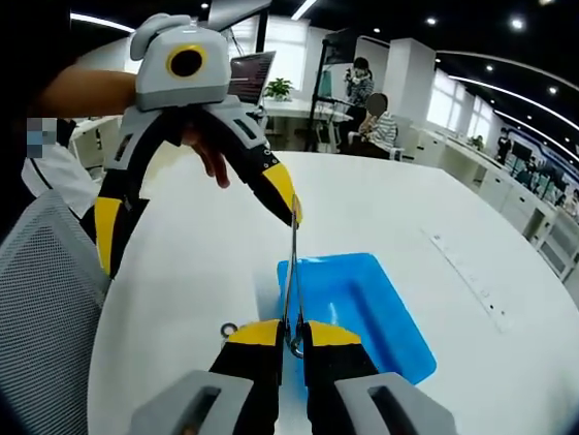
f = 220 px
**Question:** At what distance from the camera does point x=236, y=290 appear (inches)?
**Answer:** Its depth is about 10.0 inches.

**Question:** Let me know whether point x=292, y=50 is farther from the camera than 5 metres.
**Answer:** nope

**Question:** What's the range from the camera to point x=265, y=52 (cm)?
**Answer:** 65.2 centimetres.

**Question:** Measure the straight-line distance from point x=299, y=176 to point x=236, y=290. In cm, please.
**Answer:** It's about 37.8 centimetres.

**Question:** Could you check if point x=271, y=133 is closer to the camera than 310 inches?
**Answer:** yep

